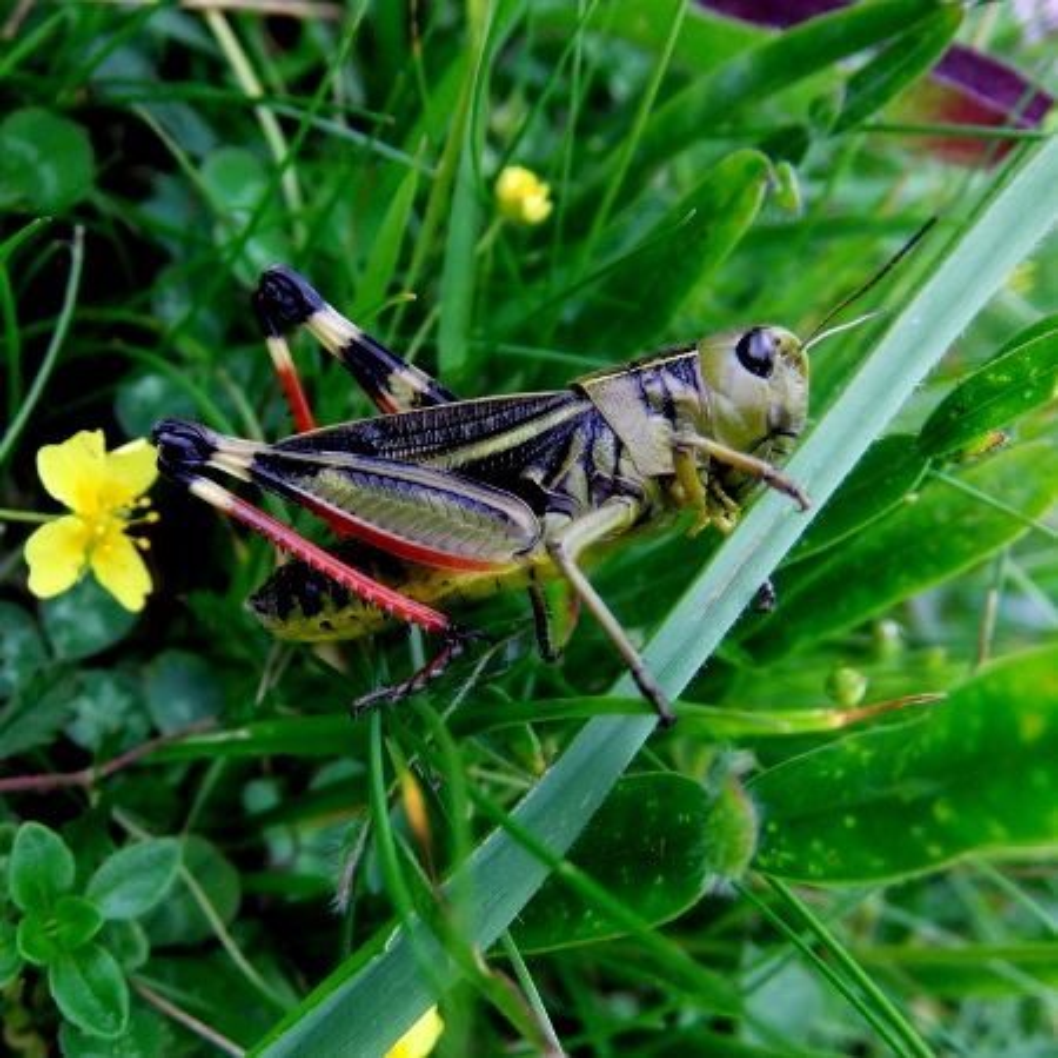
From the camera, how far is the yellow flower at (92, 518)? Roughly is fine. 5 inches
